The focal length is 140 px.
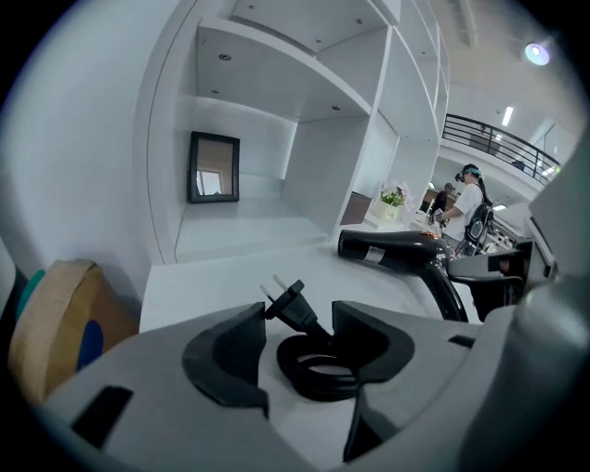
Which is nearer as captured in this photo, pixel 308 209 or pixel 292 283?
pixel 292 283

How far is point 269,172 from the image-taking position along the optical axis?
0.381 m

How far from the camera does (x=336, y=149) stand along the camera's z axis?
0.783 feet

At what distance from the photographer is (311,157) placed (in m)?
0.297

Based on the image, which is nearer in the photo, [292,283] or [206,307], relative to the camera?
[206,307]

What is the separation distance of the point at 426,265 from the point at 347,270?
14.1 centimetres

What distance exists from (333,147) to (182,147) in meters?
0.272

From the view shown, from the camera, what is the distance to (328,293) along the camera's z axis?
16.1cm

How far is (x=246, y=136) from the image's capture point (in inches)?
11.70

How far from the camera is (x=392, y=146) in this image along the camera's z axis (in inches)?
25.11

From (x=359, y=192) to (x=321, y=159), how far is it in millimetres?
487

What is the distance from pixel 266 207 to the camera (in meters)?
0.338

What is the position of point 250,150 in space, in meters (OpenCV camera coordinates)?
(-0.116, -0.221, 0.323)

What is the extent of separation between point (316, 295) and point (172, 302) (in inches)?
5.86

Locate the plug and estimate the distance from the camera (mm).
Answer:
(287,305), 85 mm

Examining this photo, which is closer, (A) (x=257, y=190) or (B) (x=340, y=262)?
(B) (x=340, y=262)

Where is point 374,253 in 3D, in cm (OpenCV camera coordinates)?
(12.9, 2.8, 20.8)

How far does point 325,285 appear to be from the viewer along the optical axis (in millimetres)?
172

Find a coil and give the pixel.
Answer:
[319,365]
